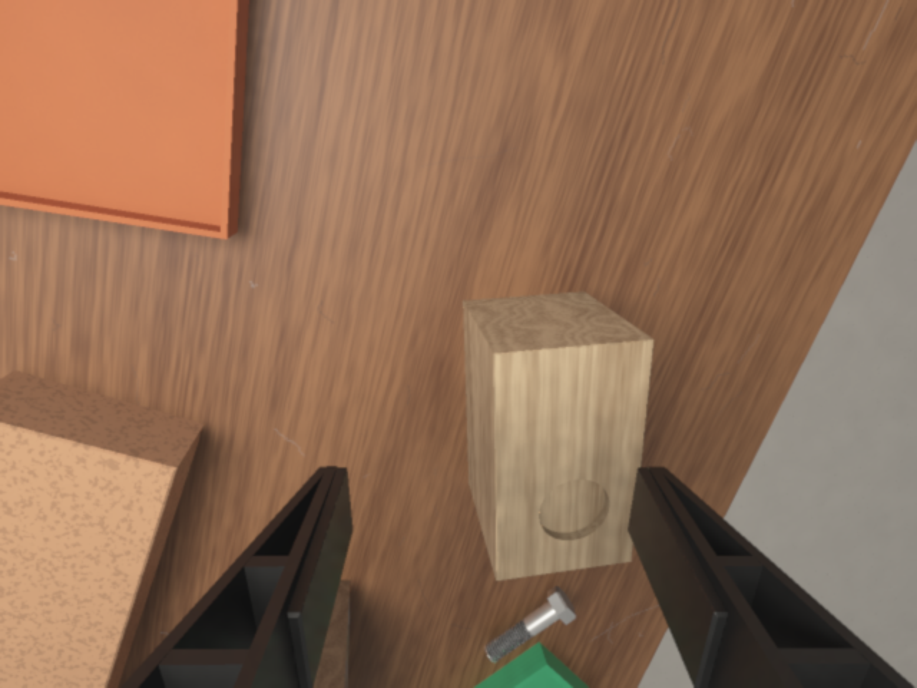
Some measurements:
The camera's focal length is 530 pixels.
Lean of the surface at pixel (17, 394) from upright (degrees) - 0°
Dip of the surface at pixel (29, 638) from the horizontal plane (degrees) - 0°
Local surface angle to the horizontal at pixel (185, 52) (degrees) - 0°
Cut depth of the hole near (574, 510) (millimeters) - 4 mm
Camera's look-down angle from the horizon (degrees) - 68°
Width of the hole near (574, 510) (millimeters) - 26 mm
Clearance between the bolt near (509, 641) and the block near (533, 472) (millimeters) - 67 mm
